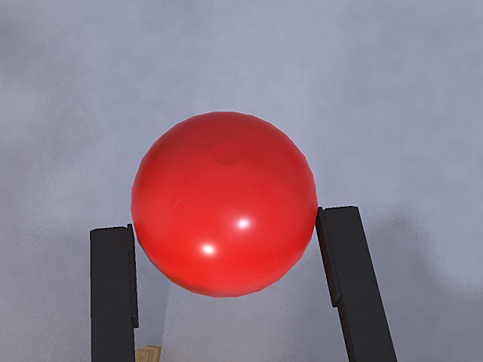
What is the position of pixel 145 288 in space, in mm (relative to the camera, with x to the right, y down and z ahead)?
(-150, 167, 1092)

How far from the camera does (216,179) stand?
23.5cm

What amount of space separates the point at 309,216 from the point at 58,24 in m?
1.02

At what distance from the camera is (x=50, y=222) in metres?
1.11

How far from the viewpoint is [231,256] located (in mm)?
236

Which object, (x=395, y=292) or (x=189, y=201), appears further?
(x=395, y=292)

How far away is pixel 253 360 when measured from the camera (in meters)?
1.07

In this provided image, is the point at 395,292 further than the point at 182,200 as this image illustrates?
Yes

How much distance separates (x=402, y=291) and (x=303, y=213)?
2.920 ft

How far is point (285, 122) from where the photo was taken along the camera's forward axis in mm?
1140

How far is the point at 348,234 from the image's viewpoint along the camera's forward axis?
10.24 inches

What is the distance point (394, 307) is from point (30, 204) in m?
0.59

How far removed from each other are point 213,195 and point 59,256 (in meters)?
0.92

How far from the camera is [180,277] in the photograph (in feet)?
0.81

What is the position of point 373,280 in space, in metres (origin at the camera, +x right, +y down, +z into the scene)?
(0.047, 0.035, 0.250)

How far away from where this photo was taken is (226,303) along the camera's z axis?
108.8 cm

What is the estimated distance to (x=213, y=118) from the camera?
0.25m

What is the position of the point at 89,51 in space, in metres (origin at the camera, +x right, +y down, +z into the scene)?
(-0.252, -0.214, 1.162)

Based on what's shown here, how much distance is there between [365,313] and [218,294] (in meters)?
0.05
